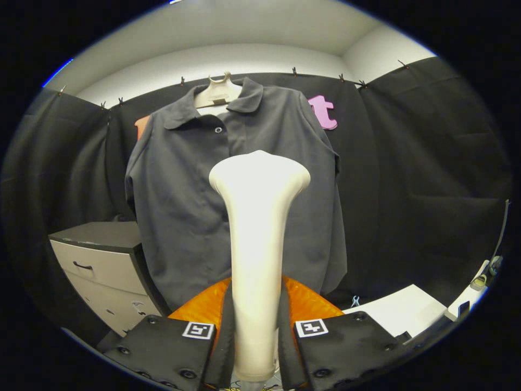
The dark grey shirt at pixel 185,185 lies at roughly 12.7 inches from the camera.
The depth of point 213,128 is 12.3 inches.
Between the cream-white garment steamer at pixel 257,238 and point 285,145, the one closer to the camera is the cream-white garment steamer at pixel 257,238.
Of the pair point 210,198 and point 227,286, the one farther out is point 210,198.
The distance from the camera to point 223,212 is 12.4 inches.
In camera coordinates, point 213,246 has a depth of 12.4 inches.
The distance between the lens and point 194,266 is 12.1 inches.
